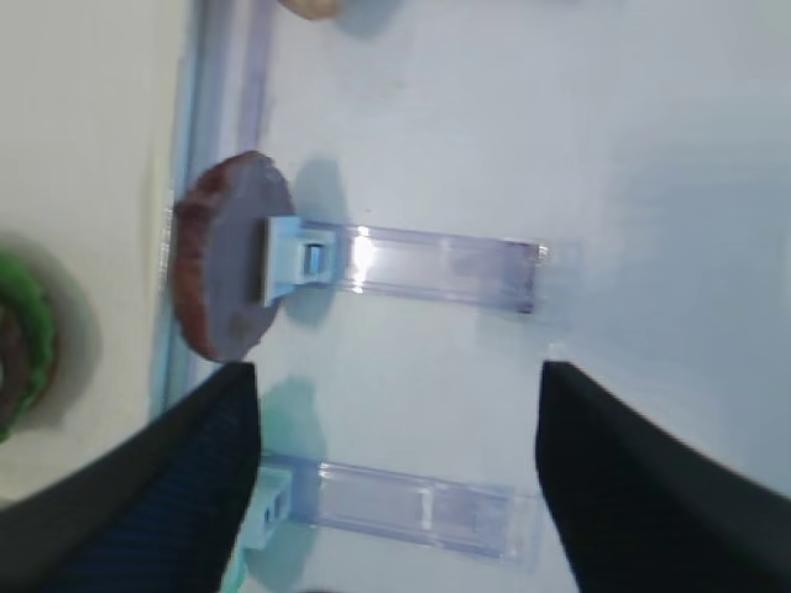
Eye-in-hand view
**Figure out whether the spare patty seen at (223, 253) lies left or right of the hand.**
Left.

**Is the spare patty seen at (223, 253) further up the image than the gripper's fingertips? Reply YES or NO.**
YES.

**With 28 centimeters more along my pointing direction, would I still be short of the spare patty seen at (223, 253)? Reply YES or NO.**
NO

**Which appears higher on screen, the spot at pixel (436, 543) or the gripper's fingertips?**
The gripper's fingertips.

